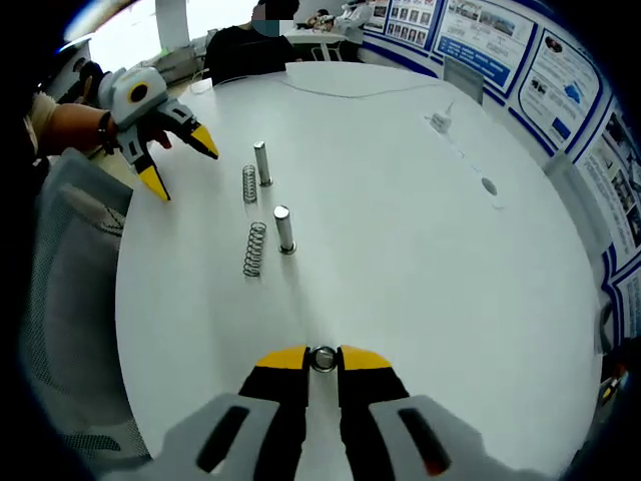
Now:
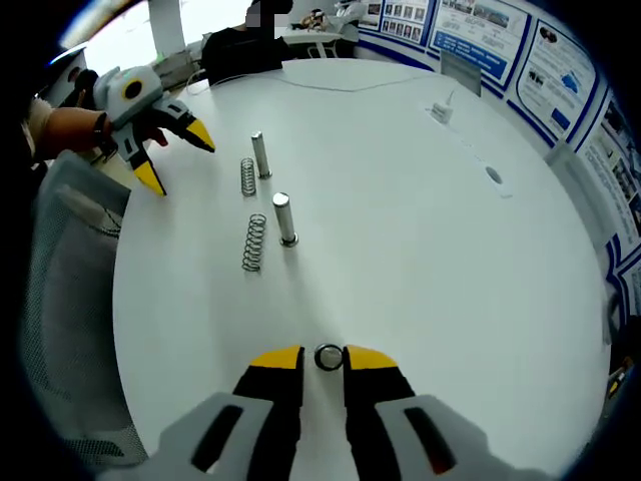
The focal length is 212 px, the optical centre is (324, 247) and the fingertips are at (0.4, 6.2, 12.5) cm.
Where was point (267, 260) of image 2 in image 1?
[266, 266]
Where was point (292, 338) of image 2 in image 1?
[290, 341]
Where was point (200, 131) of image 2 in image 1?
[204, 138]
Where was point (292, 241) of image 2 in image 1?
[291, 249]
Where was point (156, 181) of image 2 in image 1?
[161, 186]
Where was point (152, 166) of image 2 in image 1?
[156, 170]
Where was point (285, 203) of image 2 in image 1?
[286, 216]
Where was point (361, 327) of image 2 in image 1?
[355, 330]
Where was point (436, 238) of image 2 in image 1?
[429, 249]
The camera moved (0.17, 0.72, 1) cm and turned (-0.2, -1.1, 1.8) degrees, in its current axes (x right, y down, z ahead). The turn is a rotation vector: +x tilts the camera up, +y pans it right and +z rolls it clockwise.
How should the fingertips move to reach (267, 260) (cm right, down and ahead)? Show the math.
In image 1: (266, 266)
Lens distortion: small
Corrected for the turn = (266, 266) rotated by (0.2, 1.1, -1.8) degrees = (271, 267)
Disparity in y = 267 - 260 = 7 px, too small to triangulate
Estimated depth ~ 18.0 cm
Right of the camera ~ -5.0 cm
Down from the camera ~ 1.1 cm
From the fingertips = (right, down, depth) - fingertips = (-5.0, 1.1, 18.0) - (0.4, 6.2, 12.5) = (-5.4, -5.1, 5.5) cm
Between the fingers? no
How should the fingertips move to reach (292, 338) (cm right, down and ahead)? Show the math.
In image 1: (290, 341)
Lens distortion: small
Corrected for the turn = (290, 341) rotated by (0.2, 1.1, -1.8) degrees = (297, 341)
Disparity in x = 297 - 292 = 5 px, too small to triangulate
Estimated depth ~ 15.1 cm
Right of the camera ~ -2.4 cm
Down from the camera ~ 7.0 cm
From the fingertips = (right, down, depth) - fingertips = (-2.4, 7.0, 15.1) - (0.4, 6.2, 12.5) = (-2.8, 0.8, 2.6) cm
Between the fingers? no
